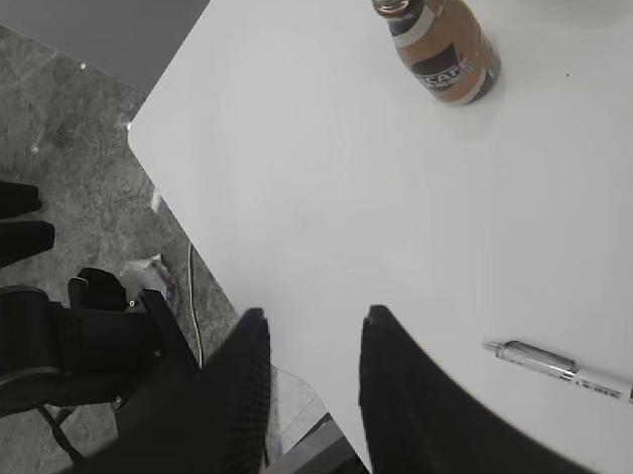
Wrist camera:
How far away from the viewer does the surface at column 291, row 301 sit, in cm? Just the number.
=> 49.0
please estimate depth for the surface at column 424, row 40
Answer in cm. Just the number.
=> 32.9
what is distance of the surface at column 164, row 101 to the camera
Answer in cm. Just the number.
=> 66.6
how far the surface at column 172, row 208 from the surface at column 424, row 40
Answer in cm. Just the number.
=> 39.7
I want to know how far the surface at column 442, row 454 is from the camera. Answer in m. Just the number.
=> 0.065
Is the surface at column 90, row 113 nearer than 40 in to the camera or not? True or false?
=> false
